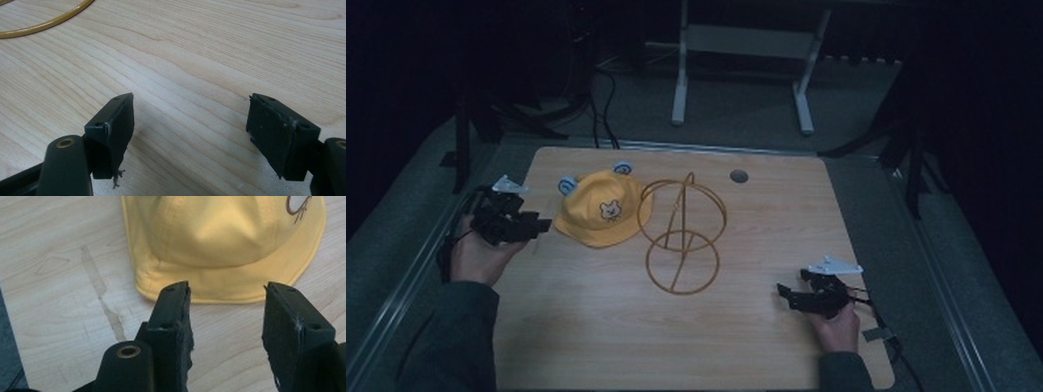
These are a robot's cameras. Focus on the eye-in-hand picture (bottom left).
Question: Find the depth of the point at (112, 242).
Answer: 281 millimeters

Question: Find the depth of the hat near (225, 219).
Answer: 188 millimeters

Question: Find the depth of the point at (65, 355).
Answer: 244 millimeters

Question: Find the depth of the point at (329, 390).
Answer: 70 millimeters

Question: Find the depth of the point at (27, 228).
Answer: 297 millimeters

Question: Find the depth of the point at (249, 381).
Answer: 221 millimeters

